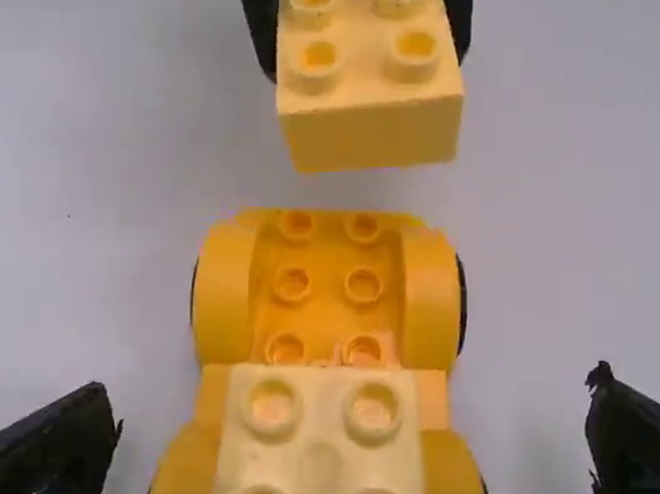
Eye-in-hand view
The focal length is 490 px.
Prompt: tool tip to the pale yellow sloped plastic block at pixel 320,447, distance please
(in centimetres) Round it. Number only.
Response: 2

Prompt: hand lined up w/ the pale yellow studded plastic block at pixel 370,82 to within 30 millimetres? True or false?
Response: False

